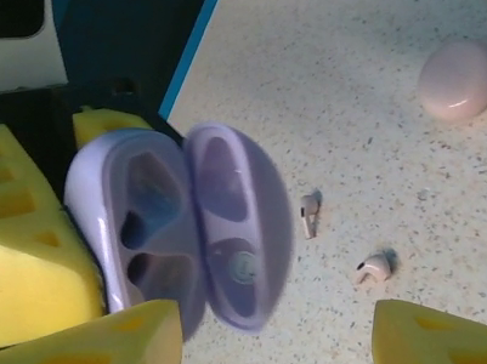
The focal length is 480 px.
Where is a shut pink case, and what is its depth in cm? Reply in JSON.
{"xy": [459, 78], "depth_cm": 26.7}
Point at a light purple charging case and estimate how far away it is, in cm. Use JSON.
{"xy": [140, 221], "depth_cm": 9.9}
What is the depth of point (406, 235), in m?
0.290
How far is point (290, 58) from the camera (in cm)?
45.7
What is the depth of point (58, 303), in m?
0.098
